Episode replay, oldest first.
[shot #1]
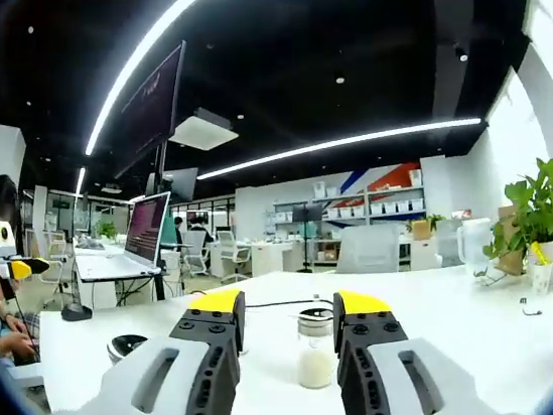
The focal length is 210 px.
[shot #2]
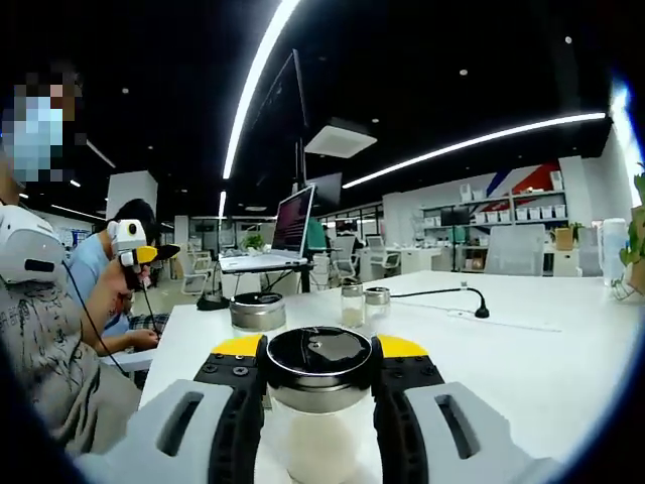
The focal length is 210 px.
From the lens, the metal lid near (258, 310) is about 0.18 m away.
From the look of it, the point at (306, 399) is 0.07 m from the camera.
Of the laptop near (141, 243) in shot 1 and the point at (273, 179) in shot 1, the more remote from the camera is the point at (273, 179) in shot 1.
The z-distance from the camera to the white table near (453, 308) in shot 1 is 0.35 m.
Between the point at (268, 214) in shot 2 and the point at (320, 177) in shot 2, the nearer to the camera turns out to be the point at (320, 177) in shot 2.
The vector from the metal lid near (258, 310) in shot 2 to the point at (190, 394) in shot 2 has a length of 0.13 m.
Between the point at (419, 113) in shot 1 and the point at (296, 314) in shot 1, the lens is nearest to the point at (296, 314) in shot 1.
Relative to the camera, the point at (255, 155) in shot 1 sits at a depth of 4.64 m.
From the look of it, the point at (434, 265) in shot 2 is 3.40 m from the camera.
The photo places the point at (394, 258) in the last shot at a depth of 3.70 m.
